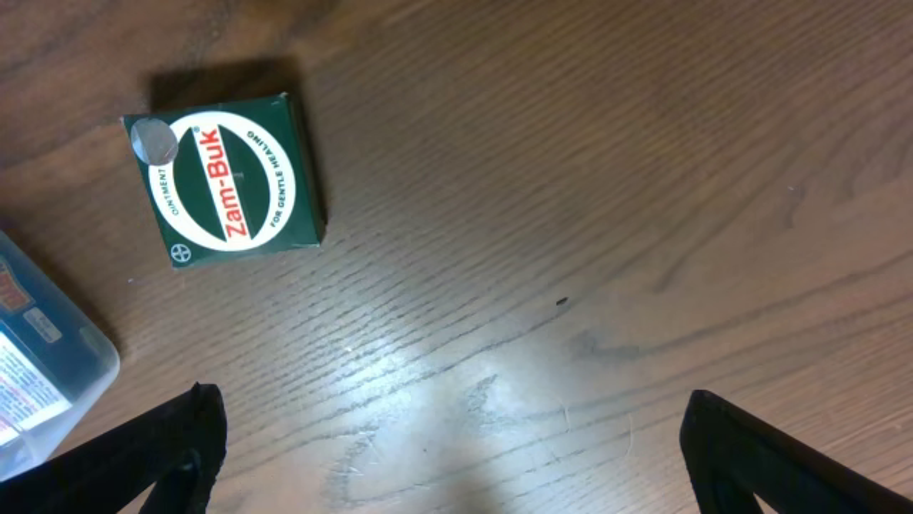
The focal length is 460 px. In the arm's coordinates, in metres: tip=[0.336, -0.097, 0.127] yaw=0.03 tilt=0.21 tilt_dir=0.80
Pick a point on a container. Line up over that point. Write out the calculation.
Container: pixel (59, 354)
Going straight down, the gripper lands at: (411, 246)
Offset right in the image ≈ -0.156 m
Offset up in the image ≈ -0.038 m
Image right, in the arm's axes = (cos(yaw), sin(yaw)) = (cos(0.03), sin(0.03)) = (1.000, 0.030)
Image up, in the arm's axes = (-sin(yaw), cos(yaw)) = (-0.030, 1.000)
Move = offset right · image right + offset up · image up = -0.156 · (1.000, 0.030) + (-0.038) · (-0.030, 1.000) = (-0.155, -0.043) m
Goal = tip + move = (0.336, -0.097) + (-0.155, -0.043) = (0.181, -0.140) m
Length of the move = √((-0.155)² + (-0.043)²) = 0.161 m
Lined up already (within 0.02 m)? 0.161 ≥ 0.02, so no
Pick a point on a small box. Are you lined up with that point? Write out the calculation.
Small box: pixel (233, 193)
Going straight down, the gripper lands at: (411, 246)
Offset right in the image ≈ -0.071 m
Offset up in the image ≈ 0.033 m
Image right, in the arm's axes = (cos(yaw), sin(yaw)) = (cos(0.03), sin(0.03)) = (1.000, 0.030)
Image up, in the arm's axes = (-sin(yaw), cos(yaw)) = (-0.030, 1.000)
Move = offset right · image right + offset up · image up = -0.071 · (1.000, 0.030) + 0.033 · (-0.030, 1.000) = (-0.072, 0.031) m
Goal = tip + move = (0.336, -0.097) + (-0.072, 0.031) = (0.264, -0.066) m
Length of the move = √((-0.072)² + 0.031²) = 0.078 m
Lined up (within 0.02 m)? 0.078 ≥ 0.02, so no
